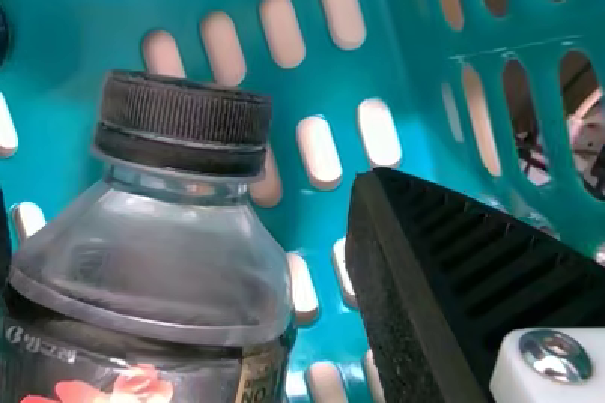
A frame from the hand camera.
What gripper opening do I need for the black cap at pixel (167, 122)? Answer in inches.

about 0.7 inches

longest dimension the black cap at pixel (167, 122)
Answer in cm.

about 3.8 centimeters

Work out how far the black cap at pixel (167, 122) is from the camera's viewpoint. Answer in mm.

about 123 millimeters

